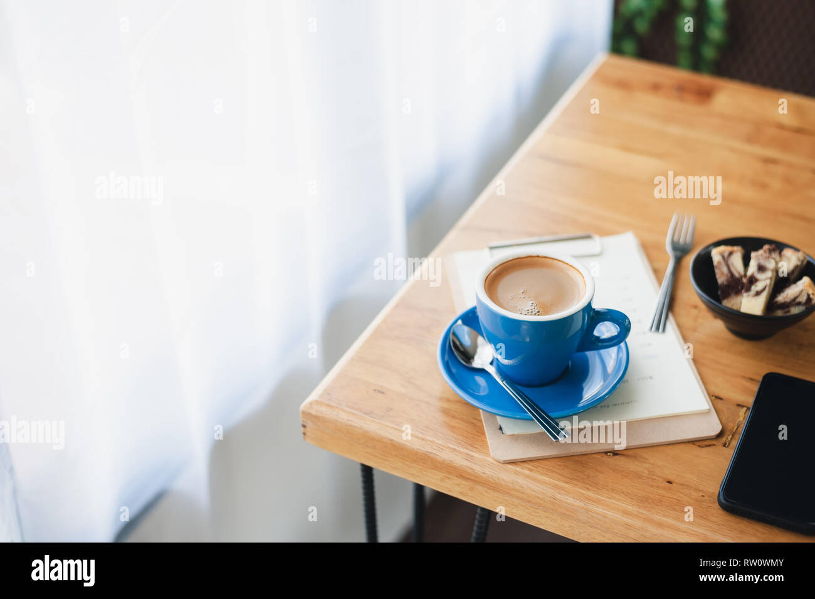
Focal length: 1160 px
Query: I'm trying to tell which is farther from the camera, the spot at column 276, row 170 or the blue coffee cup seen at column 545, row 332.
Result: The spot at column 276, row 170
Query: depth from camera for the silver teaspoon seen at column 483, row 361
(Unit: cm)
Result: 89.5 cm
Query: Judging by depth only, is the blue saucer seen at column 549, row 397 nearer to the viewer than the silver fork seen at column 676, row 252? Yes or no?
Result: Yes
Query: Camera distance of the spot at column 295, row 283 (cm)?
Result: 112.2 cm
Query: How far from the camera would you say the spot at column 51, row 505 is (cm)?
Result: 94.4 cm
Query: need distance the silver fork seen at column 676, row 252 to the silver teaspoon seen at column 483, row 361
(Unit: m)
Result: 0.231 m
